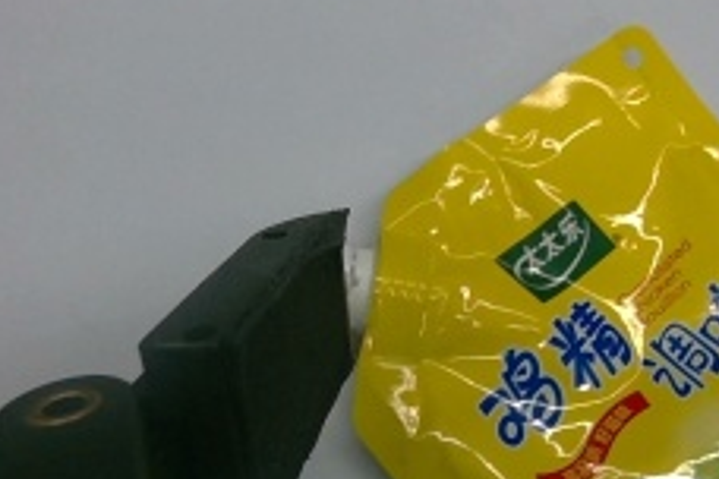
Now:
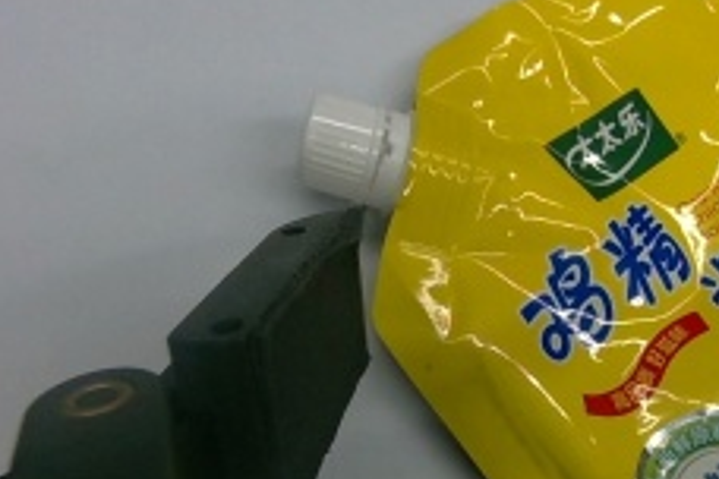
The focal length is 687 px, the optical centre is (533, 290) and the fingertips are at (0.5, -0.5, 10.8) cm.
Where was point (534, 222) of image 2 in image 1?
[486, 327]
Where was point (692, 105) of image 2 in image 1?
[626, 208]
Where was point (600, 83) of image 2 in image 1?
[541, 199]
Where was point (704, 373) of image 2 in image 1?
[646, 446]
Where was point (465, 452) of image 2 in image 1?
out of view
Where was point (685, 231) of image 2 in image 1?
[626, 320]
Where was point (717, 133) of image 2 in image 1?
[651, 230]
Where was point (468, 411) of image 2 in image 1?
out of view
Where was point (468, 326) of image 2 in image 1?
[433, 423]
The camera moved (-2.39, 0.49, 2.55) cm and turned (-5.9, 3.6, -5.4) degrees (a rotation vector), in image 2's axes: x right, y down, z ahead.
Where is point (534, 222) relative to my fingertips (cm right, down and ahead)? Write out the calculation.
Same point in image 1: (486, 327)
Lens distortion: small
Corrected for the turn = (486, 327) rotated by (5.9, -3.6, 5.4) degrees = (442, 250)
Shift in x = 442 - 534 = -92 px
Pixels from centre = 442 - 533 = -91 px
Depth = (focal length * move right - pixels from centre * move ahead) / shift = (687 * (-2.39) - (-91) * 2.55) / (-92) = (-1641.93 - (-232.05)) / (-92) = -1409.88 / (-92) = 15.3 cm
Right of the camera = (x - centre x) * depth / focal length = (534 - 533) * 15.3 / 687 = 0.0 cm
Down from the camera = (y - centre y) * depth / focal length = (222 - 290) * 15.3 / 687 = -1.5 cm
Offset = (right, down, depth) - fingertips = (0.0, -1.5, 15.3) - (0.5, -0.5, 10.8) = (-0.5, -1.0, 4.5) cm
Would closing now pinch that exact spot? no
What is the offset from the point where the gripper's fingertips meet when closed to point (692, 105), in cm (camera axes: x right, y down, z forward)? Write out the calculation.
Same point in image 1: (626, 208)
Lens distortion: small
Corrected for the turn = (626, 208) rotated by (5.9, -3.6, 5.4) degrees = (594, 143)
Shift in x = 594 - 692 = -98 px
Pixels from centre = 594 - 533 = 61 px
Depth = (focal length * move right - pixels from centre * move ahead) / shift = (687 * (-2.39) - 61 * 2.55) / (-98) = (-1641.93 - 155.55) / (-98) = -1797.48 / (-98) = 18.3 cm
Right of the camera = (x - centre x) * depth / focal length = (692 - 533) * 18.3 / 687 = 4.2 cm
Down from the camera = (y - centre y) * depth / focal length = (105 - 290) * 18.3 / 687 = -4.9 cm
Offset = (right, down, depth) - fingertips = (4.2, -4.9, 18.3) - (0.5, -0.5, 10.8) = (3.7, -4.4, 7.5) cm
Would closing now pinch that exact spot? no
